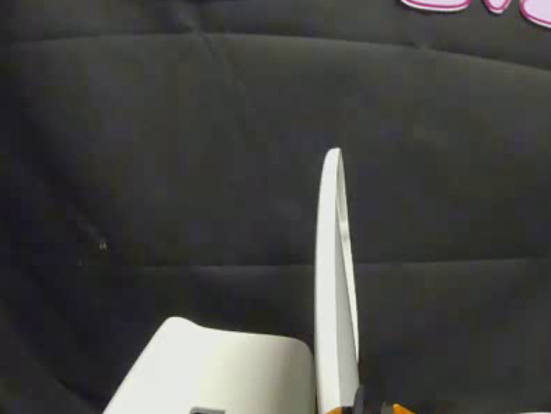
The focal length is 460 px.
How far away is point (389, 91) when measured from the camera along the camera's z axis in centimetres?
67.0

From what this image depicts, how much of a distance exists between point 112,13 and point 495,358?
1013mm

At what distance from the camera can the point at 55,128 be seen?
675 mm

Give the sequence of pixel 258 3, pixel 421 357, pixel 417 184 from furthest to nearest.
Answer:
pixel 421 357
pixel 417 184
pixel 258 3

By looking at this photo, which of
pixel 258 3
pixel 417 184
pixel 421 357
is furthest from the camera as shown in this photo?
pixel 421 357

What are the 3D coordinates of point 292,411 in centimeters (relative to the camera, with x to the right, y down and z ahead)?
(0.8, 21.9, 39.3)

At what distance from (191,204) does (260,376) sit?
35.4cm

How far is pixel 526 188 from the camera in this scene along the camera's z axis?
2.330 ft

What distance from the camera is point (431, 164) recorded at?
2.298ft

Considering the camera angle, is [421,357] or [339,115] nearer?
[339,115]

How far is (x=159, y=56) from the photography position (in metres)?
0.650

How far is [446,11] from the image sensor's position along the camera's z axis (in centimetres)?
63.1

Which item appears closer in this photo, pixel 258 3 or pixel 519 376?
pixel 258 3

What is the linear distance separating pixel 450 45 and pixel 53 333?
0.915 m

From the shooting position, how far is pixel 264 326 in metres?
0.775

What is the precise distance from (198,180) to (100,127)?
18.7 cm

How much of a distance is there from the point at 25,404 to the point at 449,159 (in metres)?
1.052

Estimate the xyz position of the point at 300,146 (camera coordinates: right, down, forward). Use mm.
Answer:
(36, -105, 693)

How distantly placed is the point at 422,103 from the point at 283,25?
0.836 feet

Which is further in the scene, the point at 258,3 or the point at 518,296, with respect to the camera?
the point at 518,296

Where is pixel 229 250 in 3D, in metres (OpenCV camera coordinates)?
(-0.076, 0.079, 0.736)

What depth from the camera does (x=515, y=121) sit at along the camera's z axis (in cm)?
67.7

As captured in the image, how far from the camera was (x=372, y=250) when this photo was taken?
74.0 centimetres
